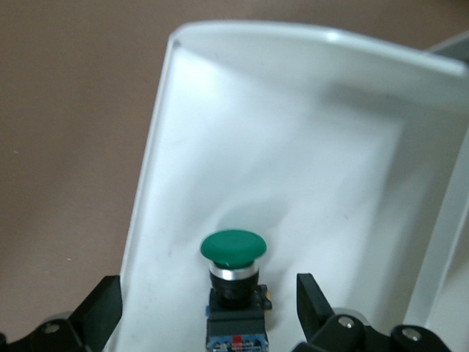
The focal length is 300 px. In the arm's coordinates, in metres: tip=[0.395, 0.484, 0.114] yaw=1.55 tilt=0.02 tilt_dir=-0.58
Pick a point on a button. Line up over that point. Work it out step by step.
Button: pixel (234, 252)
Going straight down, the gripper lands at: (210, 270)
Offset right in the image ≈ 0.015 m
Offset up in the image ≈ 0.011 m
Image right, in the arm's axes = (cos(yaw), sin(yaw)) = (cos(1.55), sin(1.55)) = (0.021, 1.000)
Image up, in the arm's axes = (-sin(yaw), cos(yaw)) = (-1.000, 0.021)
Move = offset right · image right + offset up · image up = 0.015 · (0.021, 1.000) + 0.011 · (-1.000, 0.021) = (-0.011, 0.015) m
Target = tip + move = (0.395, 0.484) + (-0.011, 0.015) = (0.384, 0.499) m
Length of the move = √((-0.011)² + 0.015²) = 0.019 m
Lined up before the move (within 0.02 m)? 0.019 < 0.02, so yes
